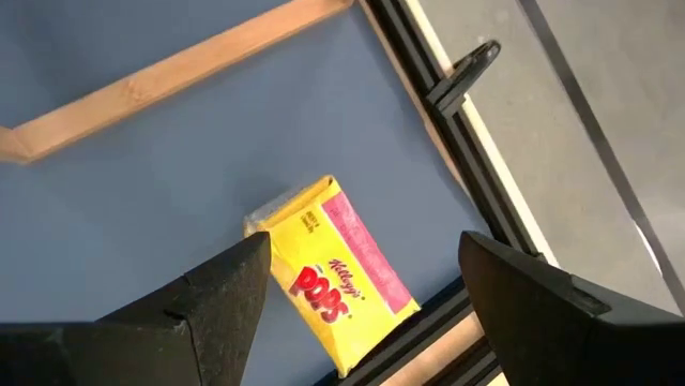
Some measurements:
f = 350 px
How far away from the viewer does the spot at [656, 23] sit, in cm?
About 149.3 centimetres from the camera.
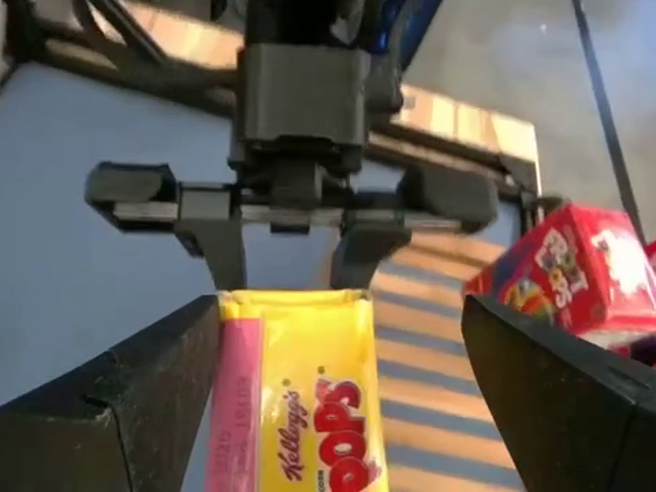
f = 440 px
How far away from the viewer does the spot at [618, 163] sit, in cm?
About 224.9 centimetres from the camera.
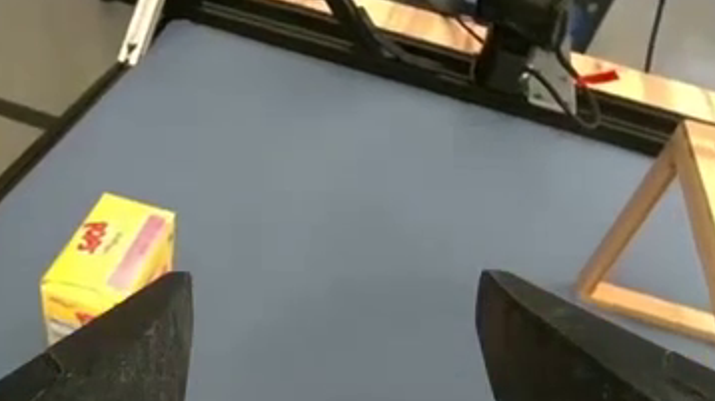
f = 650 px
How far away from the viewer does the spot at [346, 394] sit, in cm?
About 43.3 centimetres from the camera.
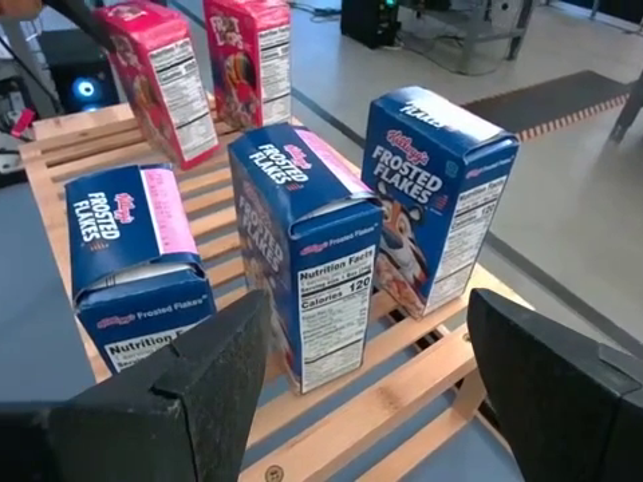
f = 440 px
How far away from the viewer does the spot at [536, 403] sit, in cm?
About 7.6 centimetres from the camera.
